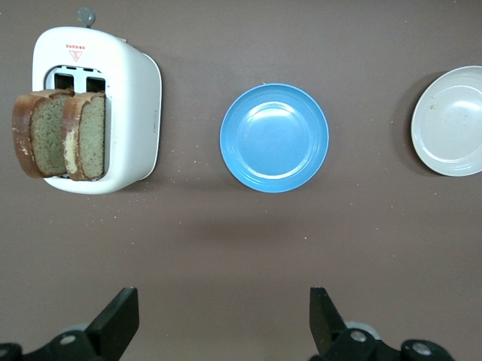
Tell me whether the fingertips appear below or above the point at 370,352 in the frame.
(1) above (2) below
1

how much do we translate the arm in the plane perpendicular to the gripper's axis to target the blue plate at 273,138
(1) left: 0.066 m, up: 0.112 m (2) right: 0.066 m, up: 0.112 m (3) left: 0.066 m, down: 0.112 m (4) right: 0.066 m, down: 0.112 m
2

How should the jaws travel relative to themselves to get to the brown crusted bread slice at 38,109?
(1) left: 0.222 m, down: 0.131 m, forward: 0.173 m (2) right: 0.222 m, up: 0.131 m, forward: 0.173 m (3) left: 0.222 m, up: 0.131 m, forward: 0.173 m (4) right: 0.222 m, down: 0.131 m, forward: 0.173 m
3

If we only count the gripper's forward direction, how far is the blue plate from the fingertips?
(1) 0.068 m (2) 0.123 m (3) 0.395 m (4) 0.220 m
3

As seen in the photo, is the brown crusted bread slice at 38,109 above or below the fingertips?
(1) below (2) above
2

